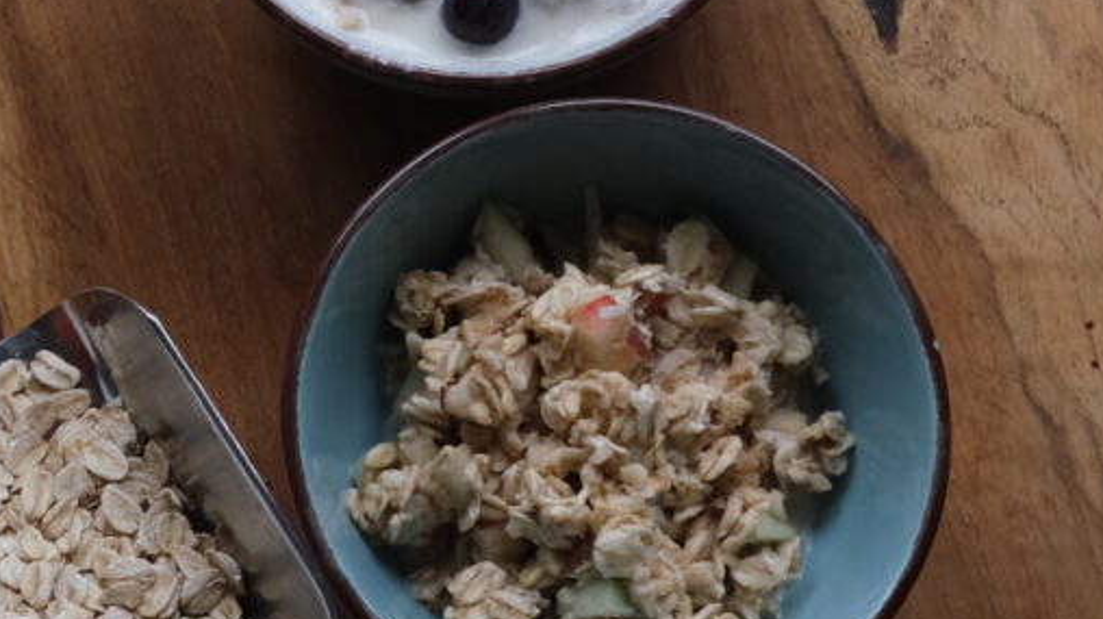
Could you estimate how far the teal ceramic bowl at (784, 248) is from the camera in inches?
23.0
